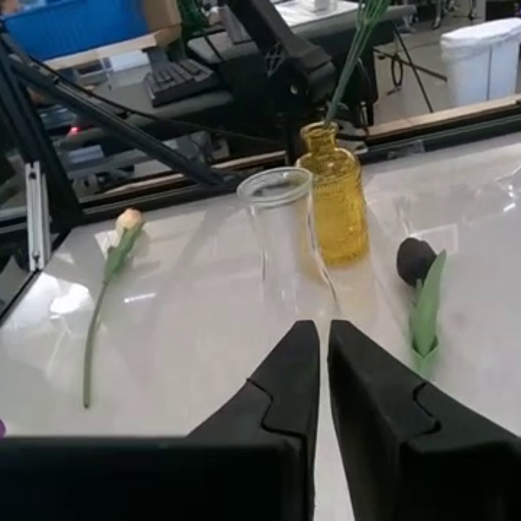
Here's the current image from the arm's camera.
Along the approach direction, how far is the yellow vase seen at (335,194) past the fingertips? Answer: approx. 32.6 centimetres
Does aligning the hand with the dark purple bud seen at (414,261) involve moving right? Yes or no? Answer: yes
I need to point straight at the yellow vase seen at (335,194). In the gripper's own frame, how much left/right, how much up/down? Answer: right 4.0 centimetres, then down 3.7 centimetres
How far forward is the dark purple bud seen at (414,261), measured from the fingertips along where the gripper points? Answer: approx. 26.7 centimetres
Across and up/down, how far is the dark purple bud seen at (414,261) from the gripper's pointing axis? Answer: right 10.1 centimetres, then down 8.0 centimetres
